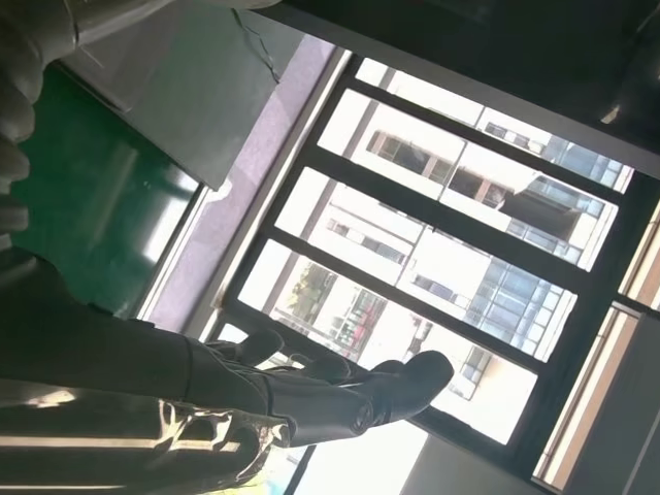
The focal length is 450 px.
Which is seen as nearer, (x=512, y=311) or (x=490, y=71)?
(x=490, y=71)

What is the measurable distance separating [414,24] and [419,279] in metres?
2.446

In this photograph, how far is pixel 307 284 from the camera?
9.465 ft

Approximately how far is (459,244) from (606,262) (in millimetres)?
820

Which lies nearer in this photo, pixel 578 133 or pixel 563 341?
pixel 578 133

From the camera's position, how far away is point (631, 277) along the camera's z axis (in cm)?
246.9

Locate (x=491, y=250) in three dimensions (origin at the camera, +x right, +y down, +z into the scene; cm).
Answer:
(97.7, 1.6, 267.8)

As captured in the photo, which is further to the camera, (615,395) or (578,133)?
(615,395)

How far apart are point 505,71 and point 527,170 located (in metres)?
2.590

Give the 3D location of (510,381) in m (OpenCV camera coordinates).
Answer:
(1.020, 0.753, 2.476)

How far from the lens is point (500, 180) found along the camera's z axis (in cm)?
274.3

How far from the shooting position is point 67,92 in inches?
17.57

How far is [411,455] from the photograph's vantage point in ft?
7.911

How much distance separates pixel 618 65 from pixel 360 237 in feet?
8.277

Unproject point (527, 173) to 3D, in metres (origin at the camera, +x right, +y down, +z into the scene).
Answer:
(1.209, -0.451, 2.708)

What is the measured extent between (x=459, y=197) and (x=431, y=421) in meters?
1.350

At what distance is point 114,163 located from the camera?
0.563m

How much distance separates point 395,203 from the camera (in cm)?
286.5

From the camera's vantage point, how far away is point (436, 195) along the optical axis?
9.261ft

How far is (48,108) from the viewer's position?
435mm

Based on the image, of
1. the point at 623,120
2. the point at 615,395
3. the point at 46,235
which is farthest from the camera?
the point at 615,395

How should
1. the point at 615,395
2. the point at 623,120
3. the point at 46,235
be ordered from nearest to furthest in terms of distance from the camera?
the point at 623,120 → the point at 46,235 → the point at 615,395

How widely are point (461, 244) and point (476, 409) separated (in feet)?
3.166
